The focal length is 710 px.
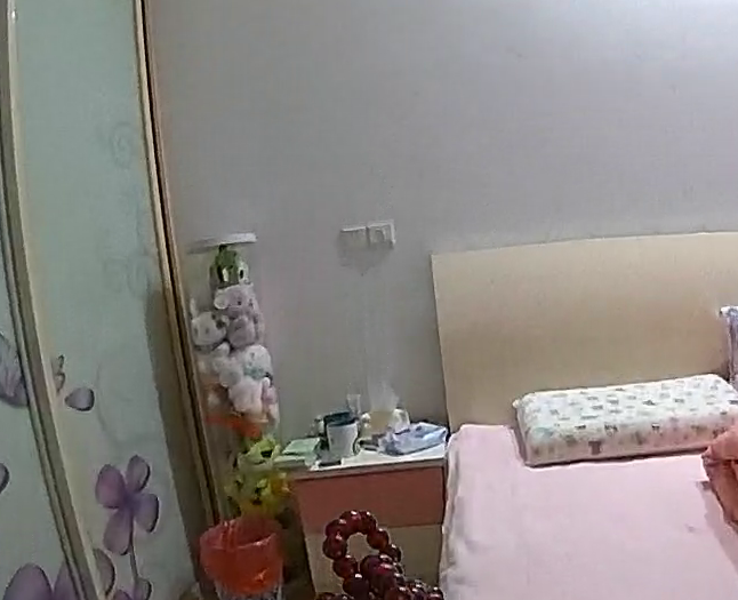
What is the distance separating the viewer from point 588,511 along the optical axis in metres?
1.412

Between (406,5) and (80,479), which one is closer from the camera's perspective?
(80,479)

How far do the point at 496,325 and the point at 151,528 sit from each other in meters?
1.224

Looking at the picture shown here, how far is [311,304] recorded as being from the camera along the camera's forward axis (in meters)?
2.346

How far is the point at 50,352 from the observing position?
5.347 ft

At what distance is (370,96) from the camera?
2.300 metres

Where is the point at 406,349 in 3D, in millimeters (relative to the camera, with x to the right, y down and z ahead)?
(121, 159, 2300)

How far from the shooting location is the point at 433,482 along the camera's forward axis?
6.333ft

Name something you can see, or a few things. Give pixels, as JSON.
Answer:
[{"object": "dark red bead strand", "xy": [377, 584]}]

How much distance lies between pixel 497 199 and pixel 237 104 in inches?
36.95

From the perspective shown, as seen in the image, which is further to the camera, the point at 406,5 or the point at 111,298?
the point at 406,5

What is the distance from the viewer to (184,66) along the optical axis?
2395 millimetres

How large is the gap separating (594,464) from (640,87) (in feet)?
4.169

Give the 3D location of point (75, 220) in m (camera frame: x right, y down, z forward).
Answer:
(-0.804, -0.250, 1.842)

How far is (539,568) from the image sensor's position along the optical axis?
3.865 ft

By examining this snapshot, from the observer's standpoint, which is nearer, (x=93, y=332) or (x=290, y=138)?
(x=93, y=332)

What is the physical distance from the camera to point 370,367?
2.317 meters

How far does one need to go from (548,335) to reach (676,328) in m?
0.414
